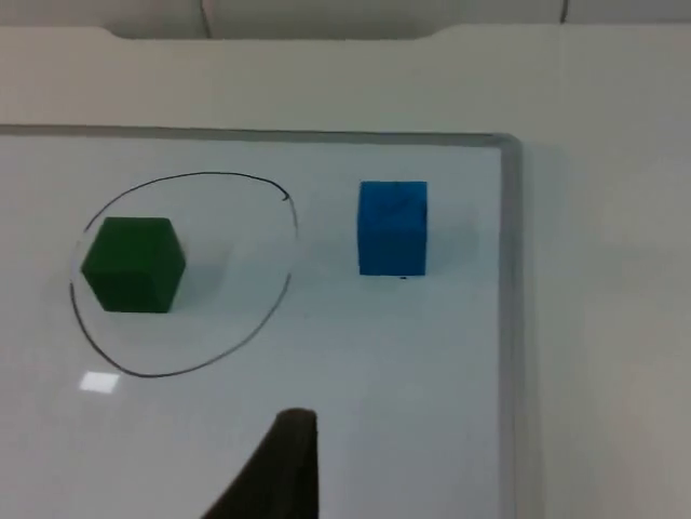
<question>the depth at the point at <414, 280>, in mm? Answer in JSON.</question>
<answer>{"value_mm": 477}</answer>
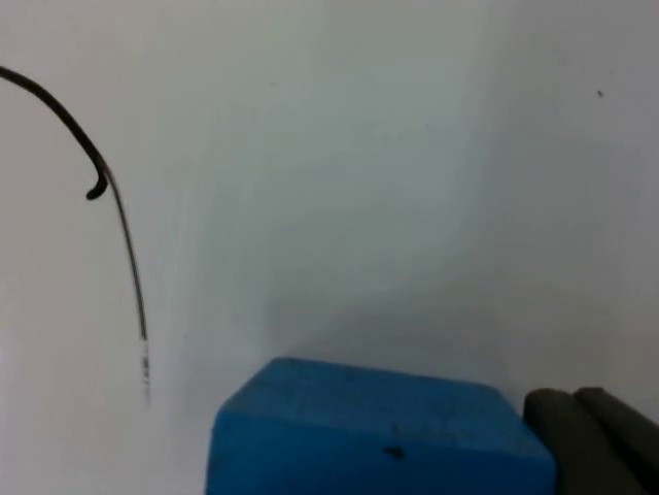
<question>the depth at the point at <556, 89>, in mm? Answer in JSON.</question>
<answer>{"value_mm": 139}</answer>
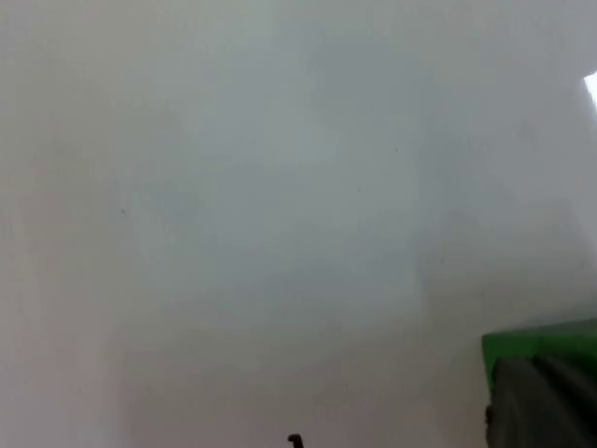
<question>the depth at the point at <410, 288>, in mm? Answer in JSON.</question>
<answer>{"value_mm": 151}</answer>
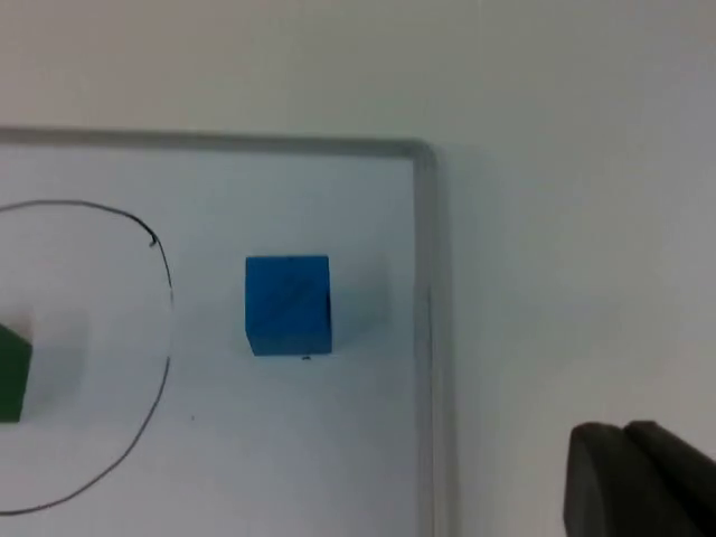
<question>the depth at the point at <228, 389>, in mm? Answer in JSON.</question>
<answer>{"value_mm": 416}</answer>
